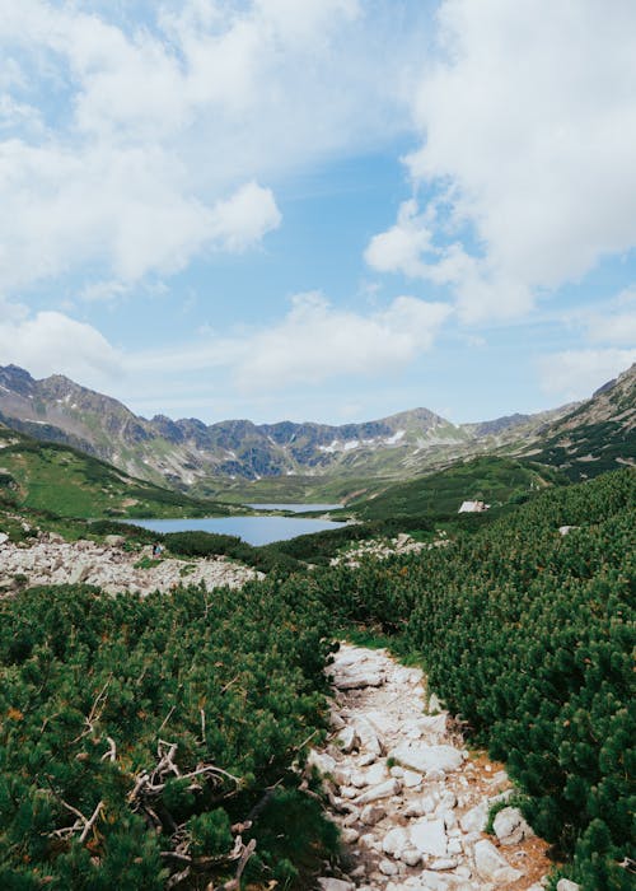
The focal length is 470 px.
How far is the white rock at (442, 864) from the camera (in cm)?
657.4
